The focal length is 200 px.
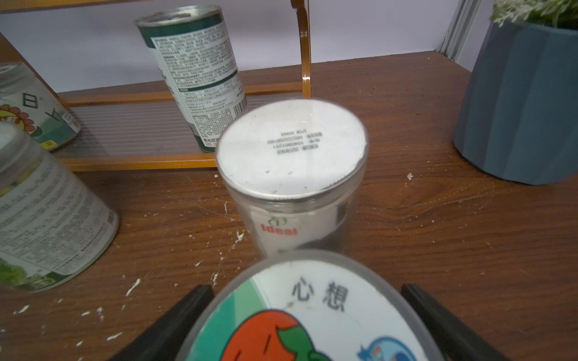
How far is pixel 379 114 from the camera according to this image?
0.33 m

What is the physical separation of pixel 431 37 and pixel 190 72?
1.835 ft

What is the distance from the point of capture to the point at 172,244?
196 millimetres

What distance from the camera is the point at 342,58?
1.625 ft

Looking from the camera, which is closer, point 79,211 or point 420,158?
point 79,211

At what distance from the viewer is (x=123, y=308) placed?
160mm

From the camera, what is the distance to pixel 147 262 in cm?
18.5

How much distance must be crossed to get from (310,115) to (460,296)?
0.531 feet

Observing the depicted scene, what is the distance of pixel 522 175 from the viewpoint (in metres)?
0.20

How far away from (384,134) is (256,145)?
231 millimetres

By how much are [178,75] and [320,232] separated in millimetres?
189

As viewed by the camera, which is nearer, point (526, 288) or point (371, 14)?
point (526, 288)

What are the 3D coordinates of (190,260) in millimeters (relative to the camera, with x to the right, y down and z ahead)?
(-98, 66, 184)

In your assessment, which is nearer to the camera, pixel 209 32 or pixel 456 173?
pixel 209 32

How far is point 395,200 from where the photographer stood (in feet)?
0.68

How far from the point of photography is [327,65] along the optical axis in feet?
1.57

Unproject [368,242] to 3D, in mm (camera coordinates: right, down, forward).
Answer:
(62, 50, 179)

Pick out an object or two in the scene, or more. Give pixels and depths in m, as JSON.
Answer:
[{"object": "tomato-lid jar", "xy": [313, 319], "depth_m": 0.067}]
